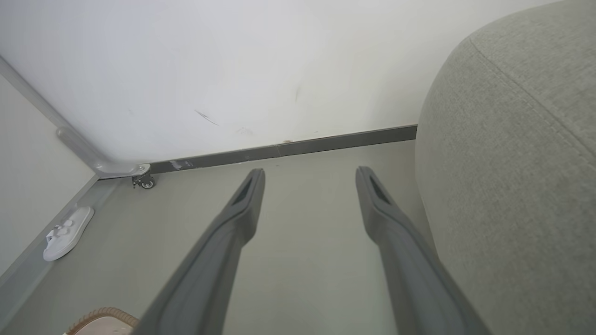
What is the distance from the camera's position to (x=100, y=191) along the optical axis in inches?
30.75

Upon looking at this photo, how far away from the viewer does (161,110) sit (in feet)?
2.016

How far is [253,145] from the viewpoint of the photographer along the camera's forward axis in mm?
677

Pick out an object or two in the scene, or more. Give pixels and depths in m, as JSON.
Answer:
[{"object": "white slipper", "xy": [67, 232], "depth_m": 0.644}, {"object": "caster wheel", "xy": [147, 184], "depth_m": 0.743}, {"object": "dark baseboard", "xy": [326, 141], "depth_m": 0.636}, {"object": "seat", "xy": [512, 163], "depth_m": 0.151}]

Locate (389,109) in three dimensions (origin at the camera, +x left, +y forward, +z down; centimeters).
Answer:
(-21.9, 55.0, -13.5)

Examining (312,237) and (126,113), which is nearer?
(312,237)

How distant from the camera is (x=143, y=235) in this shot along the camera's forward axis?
0.611 metres

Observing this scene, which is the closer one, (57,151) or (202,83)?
(202,83)

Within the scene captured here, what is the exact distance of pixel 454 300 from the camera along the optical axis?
0.055m

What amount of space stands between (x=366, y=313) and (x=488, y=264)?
10.09 inches

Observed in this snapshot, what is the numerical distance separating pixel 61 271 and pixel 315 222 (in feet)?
2.340

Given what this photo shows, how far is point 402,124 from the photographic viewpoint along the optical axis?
0.578 m

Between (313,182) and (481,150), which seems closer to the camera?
(481,150)

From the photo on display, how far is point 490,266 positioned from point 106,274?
0.751 metres

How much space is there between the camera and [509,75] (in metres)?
0.171

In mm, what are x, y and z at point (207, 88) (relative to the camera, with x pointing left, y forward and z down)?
(217, 555, -186)

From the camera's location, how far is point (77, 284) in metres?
0.551

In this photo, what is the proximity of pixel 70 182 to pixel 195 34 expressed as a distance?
2.011 ft
